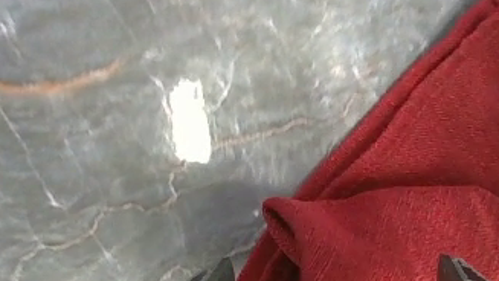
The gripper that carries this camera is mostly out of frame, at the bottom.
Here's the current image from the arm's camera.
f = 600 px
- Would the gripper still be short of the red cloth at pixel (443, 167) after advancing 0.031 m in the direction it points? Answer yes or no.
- yes
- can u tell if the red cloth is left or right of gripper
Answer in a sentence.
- To reach the red cloth, the hand has to go right.
